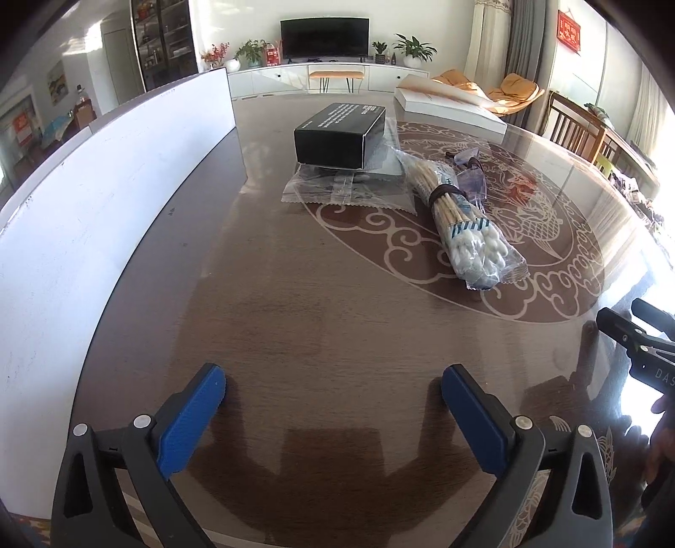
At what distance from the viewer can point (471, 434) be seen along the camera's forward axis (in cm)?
7.4

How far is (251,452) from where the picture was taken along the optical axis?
9.3cm

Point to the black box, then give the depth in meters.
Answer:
(339, 134), 0.173 meters

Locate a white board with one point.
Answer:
[105, 189]

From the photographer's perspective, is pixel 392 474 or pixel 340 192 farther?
pixel 340 192

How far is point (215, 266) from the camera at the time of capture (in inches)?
6.04

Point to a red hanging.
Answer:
(569, 30)

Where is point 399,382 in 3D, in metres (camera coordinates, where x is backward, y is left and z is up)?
(-0.112, -0.032, -0.041)

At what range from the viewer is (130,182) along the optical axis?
0.15 m

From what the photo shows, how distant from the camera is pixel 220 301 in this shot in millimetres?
138

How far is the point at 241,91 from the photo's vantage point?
2055 millimetres

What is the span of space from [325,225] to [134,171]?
164mm

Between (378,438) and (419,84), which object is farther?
(419,84)

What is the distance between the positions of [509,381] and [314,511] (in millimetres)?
113

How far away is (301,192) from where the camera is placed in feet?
0.64

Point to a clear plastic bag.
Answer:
[337, 192]

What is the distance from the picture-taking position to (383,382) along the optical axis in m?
0.11

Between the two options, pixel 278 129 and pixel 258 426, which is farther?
pixel 278 129

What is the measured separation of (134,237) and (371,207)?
19.1 centimetres

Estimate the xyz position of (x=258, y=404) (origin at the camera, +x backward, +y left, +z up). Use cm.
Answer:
(-10.6, 3.3, -5.0)

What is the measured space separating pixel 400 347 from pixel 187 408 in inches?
3.84
